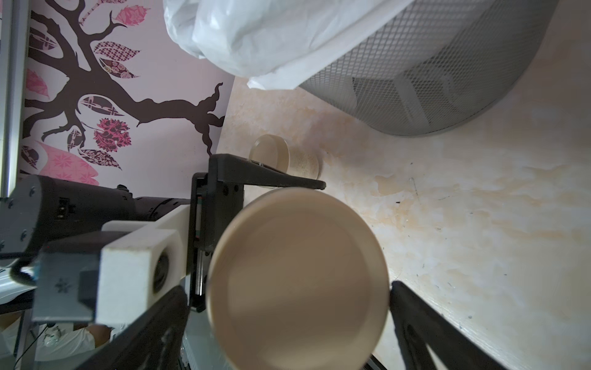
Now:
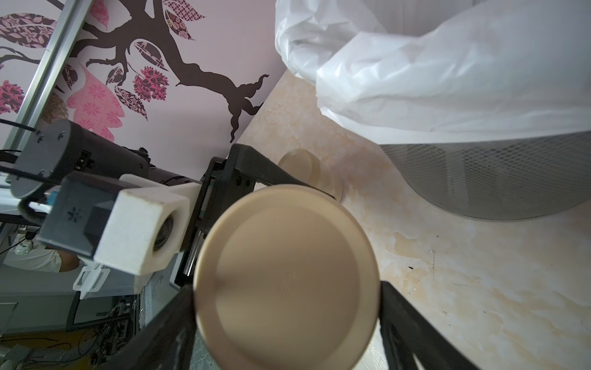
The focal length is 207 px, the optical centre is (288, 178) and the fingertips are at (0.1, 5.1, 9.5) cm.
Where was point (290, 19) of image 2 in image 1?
[171, 7]
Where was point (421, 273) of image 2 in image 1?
[408, 203]
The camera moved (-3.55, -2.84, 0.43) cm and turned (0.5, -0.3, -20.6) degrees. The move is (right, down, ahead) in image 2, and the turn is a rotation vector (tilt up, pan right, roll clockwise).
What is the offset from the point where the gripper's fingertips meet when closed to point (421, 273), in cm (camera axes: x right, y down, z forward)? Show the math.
Same point in image 1: (408, 203)
Lens distortion: small
Corrected for the turn = (408, 203) rotated by (-0.5, 0.3, 20.6) degrees = (393, 246)
Shift in x = 393 - 421 = -28 px
Pixels from centre = 393 - 288 = 105 px
Depth = (focal length · move right - pixels from centre · move ahead) / shift = (207 · (-3.55) - 105 · 0.43) / (-28) = (-734.85 - 45.15) / (-28) = -780 / (-28) = 27.9 cm
Right of the camera ≈ 18.0 cm
Down from the camera ≈ 12.0 cm
From the fingertips = (right, down, depth) - fingertips = (18.0, 12.0, 27.9) - (0.1, 5.1, 9.5) = (17.9, 6.9, 18.4) cm
If I closed now, would that point be between the fingertips? no
